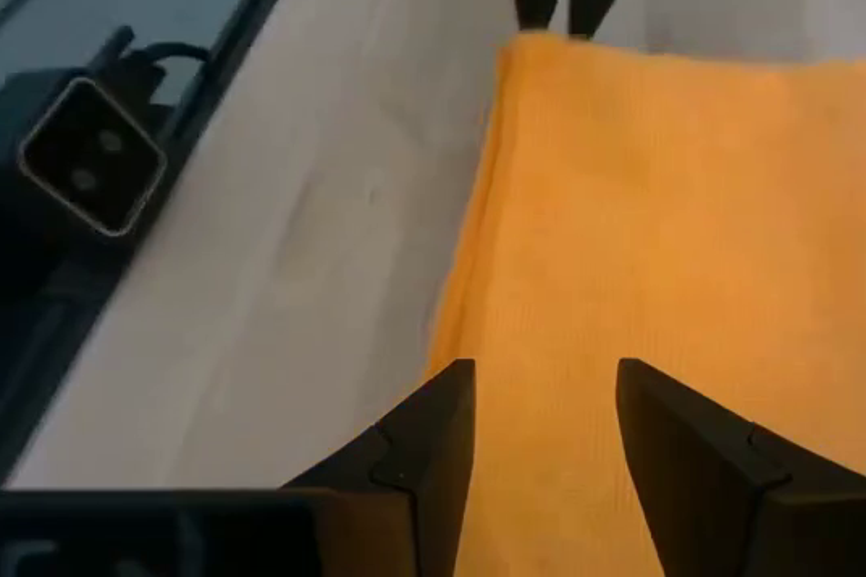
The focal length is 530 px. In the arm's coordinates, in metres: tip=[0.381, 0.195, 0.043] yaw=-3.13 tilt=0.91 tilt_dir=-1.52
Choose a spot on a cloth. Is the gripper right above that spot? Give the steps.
Cloth: pixel (702, 206)
Going straight down, the gripper lands at: (553, 440)
Error right in the image ≈ 0.056 m
Error up in the image ≈ 0.082 m
Image right, in the arm's axes = (cos(yaw), sin(yaw)) = (cos(-3.13), sin(-3.13)) = (-1.000, -0.012)
Image up, in the arm's axes = (-sin(yaw), cos(yaw)) = (0.012, -1.000)
Move = error right · image right + error up · image up = 0.056 · (-1.000, -0.012) + 0.082 · (0.012, -1.000) = (-0.055, -0.083) m
Target = tip + move = (0.381, 0.195) + (-0.055, -0.083) = (0.326, 0.112) m
Length of the move = √((-0.055)² + (-0.083)²) = 0.100 m
Lined up (within 0.02 m)? 0.100 ≥ 0.02, so no
